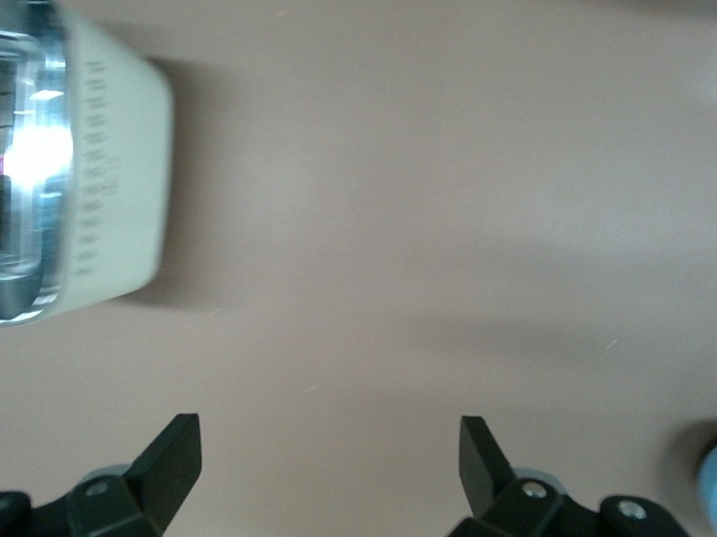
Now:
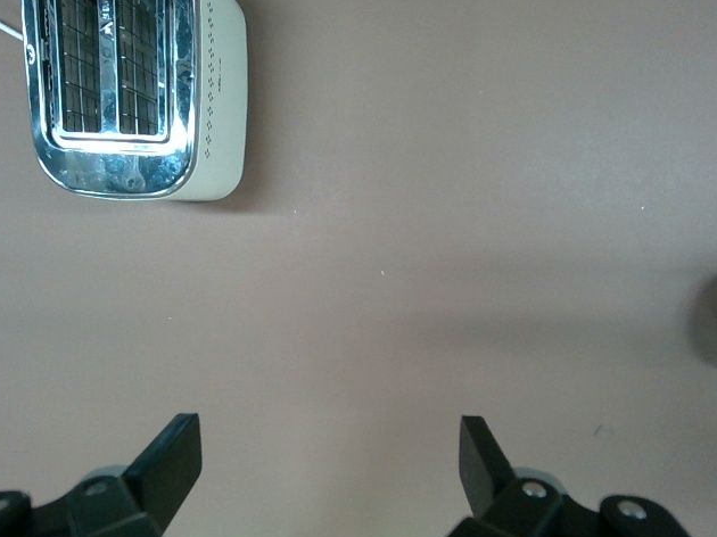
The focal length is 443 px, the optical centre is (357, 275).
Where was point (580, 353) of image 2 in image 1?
hidden
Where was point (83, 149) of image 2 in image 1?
out of view
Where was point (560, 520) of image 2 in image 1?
on the gripper
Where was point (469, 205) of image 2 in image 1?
[417, 322]
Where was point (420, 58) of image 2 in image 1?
[373, 153]
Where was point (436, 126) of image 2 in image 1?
[386, 231]
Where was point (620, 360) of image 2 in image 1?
hidden
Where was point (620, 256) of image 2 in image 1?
[587, 394]
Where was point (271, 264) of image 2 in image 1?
[188, 366]
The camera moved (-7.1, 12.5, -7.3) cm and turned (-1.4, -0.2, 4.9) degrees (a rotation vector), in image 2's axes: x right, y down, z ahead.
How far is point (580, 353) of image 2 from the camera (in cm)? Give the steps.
In image 1: hidden, so can't triangulate
Depth ≈ 59.4 cm
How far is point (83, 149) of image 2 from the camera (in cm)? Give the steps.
In image 1: out of view, so can't triangulate
Depth ≈ 39.9 cm
